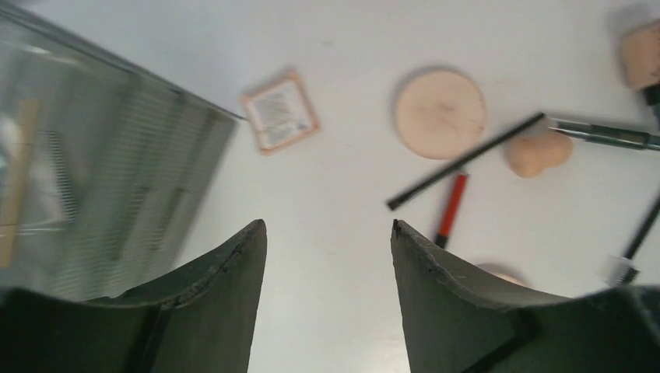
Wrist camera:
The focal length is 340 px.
The gripper's maximum opening is 5.2 cm. Is the round peach powder disc too wide to go between the fingers? Answer yes or no.
Answer:
Yes
If the robot picked up the round peach powder disc and carried it over to the thin dark handle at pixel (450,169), would it move up or down in the image?
Answer:
down
